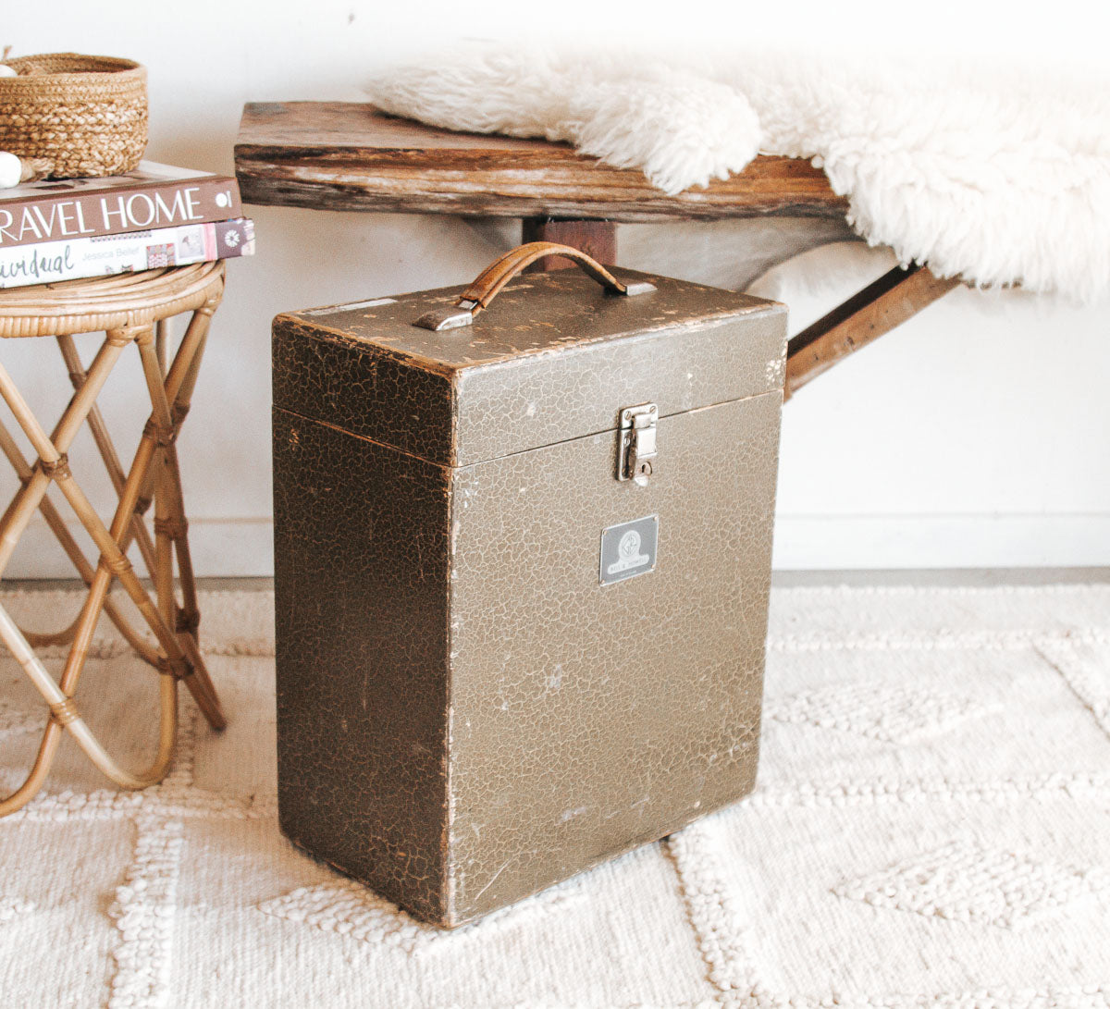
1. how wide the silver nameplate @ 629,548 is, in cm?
about 4.2 centimetres
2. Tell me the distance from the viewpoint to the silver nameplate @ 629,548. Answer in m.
about 1.351 metres
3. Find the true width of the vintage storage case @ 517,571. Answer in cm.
about 33.1 centimetres
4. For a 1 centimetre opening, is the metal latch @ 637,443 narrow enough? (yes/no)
no
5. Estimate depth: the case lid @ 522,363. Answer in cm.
about 125.1 centimetres
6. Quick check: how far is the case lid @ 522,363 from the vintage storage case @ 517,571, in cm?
about 13.8 centimetres
